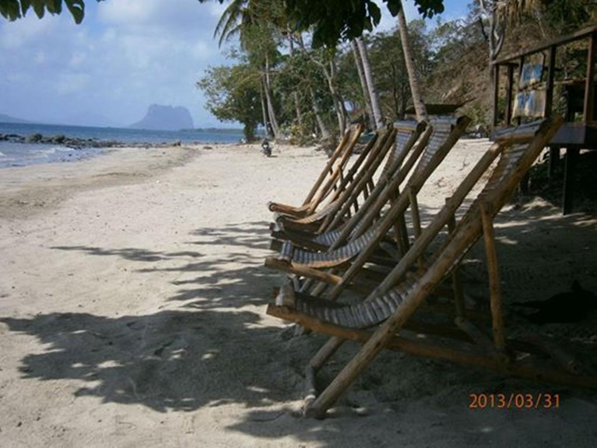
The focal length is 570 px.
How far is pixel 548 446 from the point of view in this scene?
2.00m

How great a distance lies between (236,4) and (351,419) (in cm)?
2627

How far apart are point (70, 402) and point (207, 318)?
1207 millimetres

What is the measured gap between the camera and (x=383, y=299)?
8.20ft

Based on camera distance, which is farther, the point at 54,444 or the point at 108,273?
the point at 108,273

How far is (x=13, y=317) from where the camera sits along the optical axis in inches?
148

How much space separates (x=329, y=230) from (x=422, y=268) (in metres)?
1.74

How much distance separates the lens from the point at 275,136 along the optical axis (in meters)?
36.1

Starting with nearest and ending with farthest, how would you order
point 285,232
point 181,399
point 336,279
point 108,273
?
1. point 181,399
2. point 336,279
3. point 285,232
4. point 108,273

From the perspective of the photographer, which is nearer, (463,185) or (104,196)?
(463,185)

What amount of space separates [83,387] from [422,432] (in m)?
1.58

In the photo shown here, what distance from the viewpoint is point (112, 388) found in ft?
8.82

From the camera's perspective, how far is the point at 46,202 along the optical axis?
961 cm

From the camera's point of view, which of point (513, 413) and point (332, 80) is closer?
point (513, 413)

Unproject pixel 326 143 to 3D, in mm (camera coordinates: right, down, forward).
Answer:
(1035, -2997, 21406)

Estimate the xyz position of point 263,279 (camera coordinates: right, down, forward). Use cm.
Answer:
(-29, 45, 463)

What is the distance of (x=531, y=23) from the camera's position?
2139 centimetres

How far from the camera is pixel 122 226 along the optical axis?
23.7ft

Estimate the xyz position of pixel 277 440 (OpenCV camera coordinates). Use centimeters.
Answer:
(-8, 82, 218)

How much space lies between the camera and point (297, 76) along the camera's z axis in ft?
76.4

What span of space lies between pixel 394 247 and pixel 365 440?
78.2 inches

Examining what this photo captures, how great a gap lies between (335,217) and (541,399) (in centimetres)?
234

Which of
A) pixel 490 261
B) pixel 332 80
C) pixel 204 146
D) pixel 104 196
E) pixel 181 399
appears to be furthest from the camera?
pixel 204 146
